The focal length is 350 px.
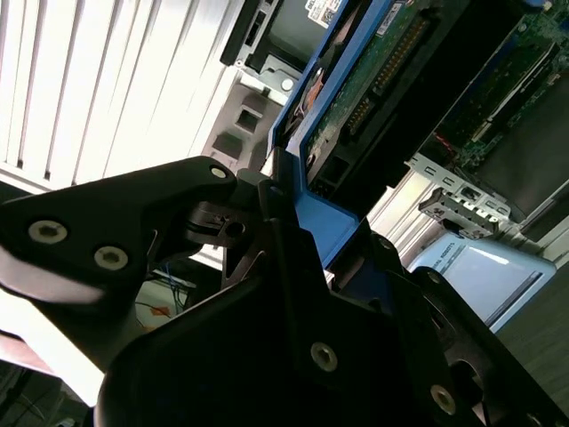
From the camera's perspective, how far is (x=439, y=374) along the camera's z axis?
0.076 metres

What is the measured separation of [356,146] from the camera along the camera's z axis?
0.398 feet

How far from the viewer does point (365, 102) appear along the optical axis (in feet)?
0.387

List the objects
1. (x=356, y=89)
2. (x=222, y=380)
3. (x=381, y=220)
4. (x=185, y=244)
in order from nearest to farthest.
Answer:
(x=222, y=380) < (x=185, y=244) < (x=356, y=89) < (x=381, y=220)

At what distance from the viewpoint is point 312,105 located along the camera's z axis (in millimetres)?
172

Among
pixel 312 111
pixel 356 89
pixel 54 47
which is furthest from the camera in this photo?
pixel 54 47

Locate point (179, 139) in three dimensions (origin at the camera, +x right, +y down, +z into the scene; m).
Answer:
(-0.147, -0.101, 0.494)

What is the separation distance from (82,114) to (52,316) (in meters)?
0.499

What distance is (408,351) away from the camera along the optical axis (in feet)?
0.255

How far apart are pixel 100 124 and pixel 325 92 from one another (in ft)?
1.427

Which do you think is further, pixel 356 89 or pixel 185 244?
pixel 356 89

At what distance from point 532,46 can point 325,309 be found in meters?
0.427

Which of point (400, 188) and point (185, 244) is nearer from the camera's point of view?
point (185, 244)

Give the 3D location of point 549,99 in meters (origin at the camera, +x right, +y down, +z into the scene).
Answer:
(0.320, -0.135, 0.418)

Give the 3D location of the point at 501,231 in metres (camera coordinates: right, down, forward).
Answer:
(0.350, 0.033, 0.560)

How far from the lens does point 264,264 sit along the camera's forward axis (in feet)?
0.299

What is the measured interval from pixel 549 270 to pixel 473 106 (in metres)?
0.339

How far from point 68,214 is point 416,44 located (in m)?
0.105

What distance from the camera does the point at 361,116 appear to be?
12.0 centimetres

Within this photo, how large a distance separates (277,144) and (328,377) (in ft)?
0.536

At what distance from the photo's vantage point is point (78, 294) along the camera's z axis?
2.56 inches

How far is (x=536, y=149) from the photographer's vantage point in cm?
39.9

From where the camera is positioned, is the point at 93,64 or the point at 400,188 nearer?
the point at 93,64
